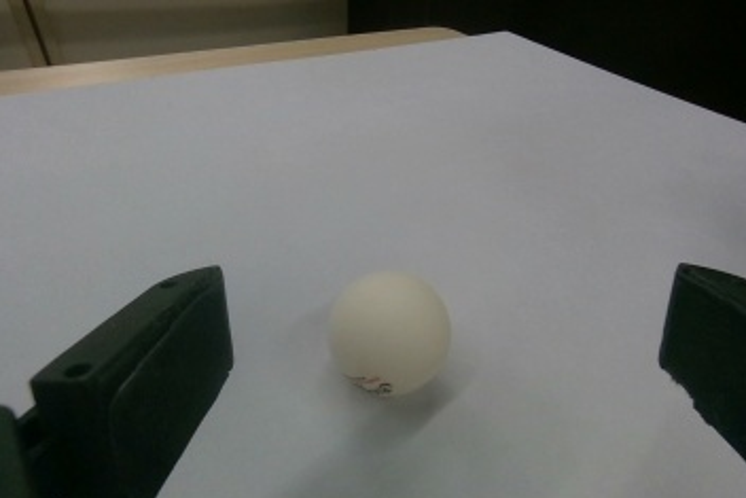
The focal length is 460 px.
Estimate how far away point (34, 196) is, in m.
0.211
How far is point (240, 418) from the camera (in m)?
0.144
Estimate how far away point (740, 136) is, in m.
0.379
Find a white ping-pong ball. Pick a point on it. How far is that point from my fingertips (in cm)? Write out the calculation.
Where the fingertips would meet: pixel (437, 285), depth ≈ 11.4 cm
White ping-pong ball: pixel (391, 331), depth ≈ 13.6 cm
Forward = object depth - fingertip depth = 13.6 - 11.4 = 2.2 cm
Right of the fingertips ≈ -1.2 cm
Down from the fingertips ≈ 1.5 cm
Distance = sqrt(forward^2 + right^2 + down^2) = sqrt(2.2^2 + (-1.2)^2 + 1.5^2) = 2.9 cm
